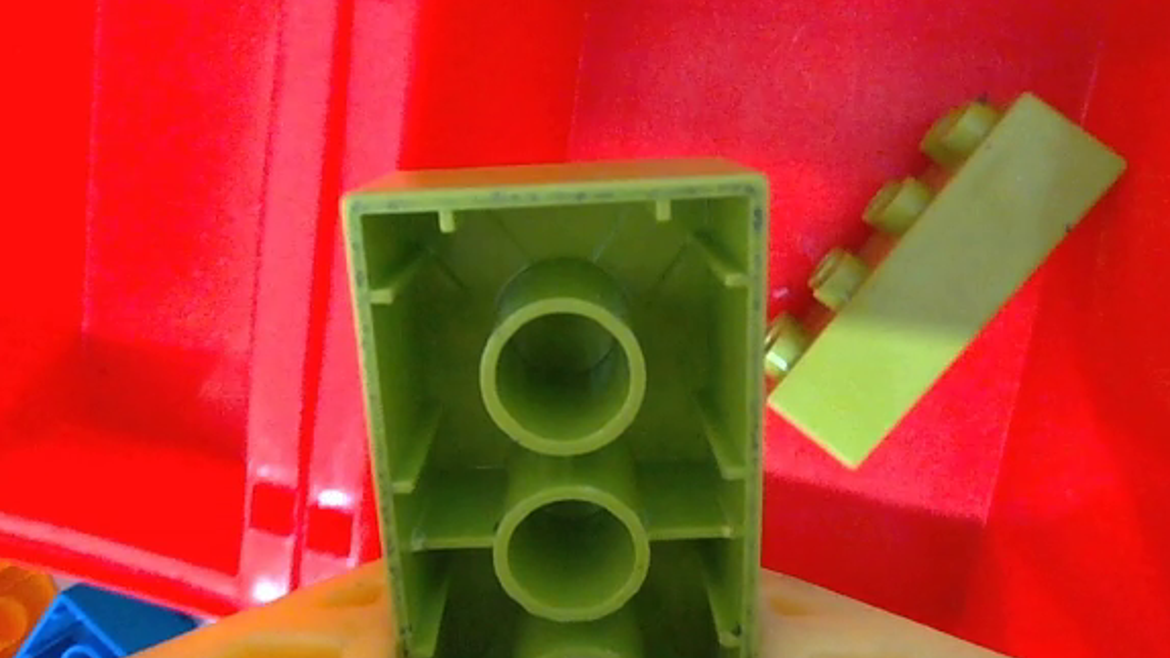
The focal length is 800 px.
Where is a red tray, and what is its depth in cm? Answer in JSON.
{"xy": [196, 29], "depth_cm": 18.8}
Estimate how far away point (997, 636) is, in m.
0.150
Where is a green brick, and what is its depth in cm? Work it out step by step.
Location: (626, 583)
Edge pixels: (376, 481), (759, 481)
Size in the image = 759 − 376 = 383 px
Physical size ≈ 3.3 cm
Distance from the camera = focal length × physical size ÷ size in the image = 800 × 3.3 ÷ 383 = 6.9 cm
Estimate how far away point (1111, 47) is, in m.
0.141
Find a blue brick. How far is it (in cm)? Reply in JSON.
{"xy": [92, 628], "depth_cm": 19.4}
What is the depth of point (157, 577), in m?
0.161
